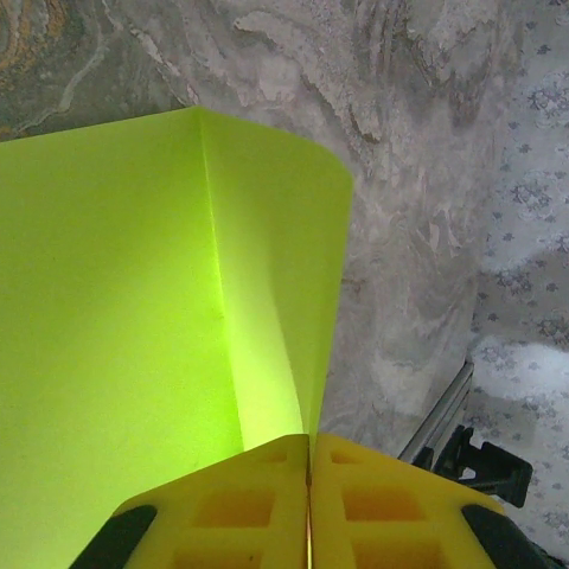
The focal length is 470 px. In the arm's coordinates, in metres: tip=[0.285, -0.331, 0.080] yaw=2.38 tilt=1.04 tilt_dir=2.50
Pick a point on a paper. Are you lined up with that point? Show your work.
Paper: at (94, 296)
Where the gripper would land if lowered vertically: (106, 377)
Offset right in the picture ≈ 0.000 m
Offset up in the picture ≈ 0.023 m
Picture right, in the arm's axes = (cos(yaw), sin(yaw)) = (cos(2.38), sin(2.38)) = (-0.724, 0.690)
Picture up, in the arm's axes = (-sin(yaw), cos(yaw)) = (-0.690, -0.724)
Move = offset right × picture right + offset up × picture up = 0.000 × (-0.724, 0.690) + 0.023 × (-0.690, -0.724) = (-0.016, -0.017) m
New position = tip + move = (0.285, -0.331) + (-0.016, -0.017) = (0.269, -0.348) m
Distance to move = √((-0.016)² + (-0.017)²) = 0.023 m
Lined up (within 0.02 m)? 0.023 ≥ 0.02, so no
